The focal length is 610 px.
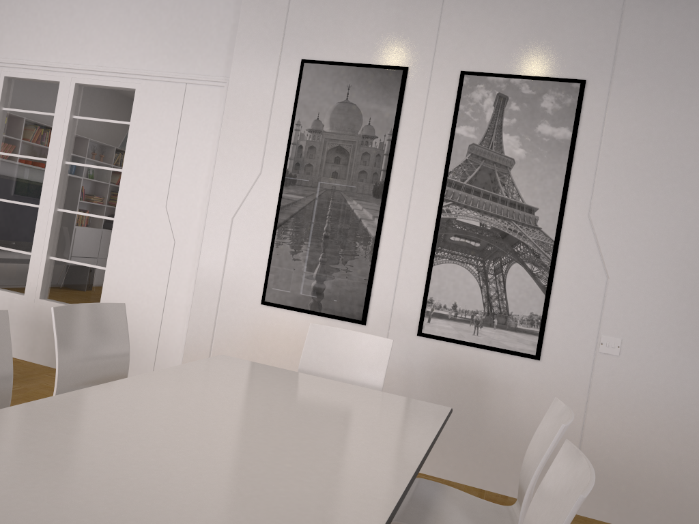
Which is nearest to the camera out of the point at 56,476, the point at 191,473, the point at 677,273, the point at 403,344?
the point at 56,476

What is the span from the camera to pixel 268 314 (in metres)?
4.32

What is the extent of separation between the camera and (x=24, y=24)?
5261 mm

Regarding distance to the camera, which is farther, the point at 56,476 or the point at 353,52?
the point at 353,52

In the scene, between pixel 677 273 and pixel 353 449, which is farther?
pixel 677 273

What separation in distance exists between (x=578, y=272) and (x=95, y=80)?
4.06 metres

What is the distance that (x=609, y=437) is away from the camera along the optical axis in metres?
3.66

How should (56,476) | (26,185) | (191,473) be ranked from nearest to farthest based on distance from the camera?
(56,476), (191,473), (26,185)

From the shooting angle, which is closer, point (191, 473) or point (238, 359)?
point (191, 473)

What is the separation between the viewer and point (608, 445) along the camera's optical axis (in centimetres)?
366

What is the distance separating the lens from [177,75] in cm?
479

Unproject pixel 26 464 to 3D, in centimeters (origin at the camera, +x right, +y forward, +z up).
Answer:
(-78, 147, -52)

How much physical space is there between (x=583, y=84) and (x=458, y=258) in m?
1.33

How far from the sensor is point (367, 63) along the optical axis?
4200 mm

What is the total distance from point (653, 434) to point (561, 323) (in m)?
0.82

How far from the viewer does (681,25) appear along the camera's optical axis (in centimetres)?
366

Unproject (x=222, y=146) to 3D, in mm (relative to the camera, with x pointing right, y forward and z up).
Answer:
(-943, 4484, 763)

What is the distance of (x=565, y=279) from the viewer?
12.4ft

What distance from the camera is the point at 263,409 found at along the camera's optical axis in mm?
2271

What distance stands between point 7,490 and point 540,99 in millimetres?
3523

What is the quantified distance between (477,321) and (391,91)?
5.41 feet

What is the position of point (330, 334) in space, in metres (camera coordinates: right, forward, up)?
(-0.11, 3.30, -0.47)

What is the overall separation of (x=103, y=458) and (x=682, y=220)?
134 inches
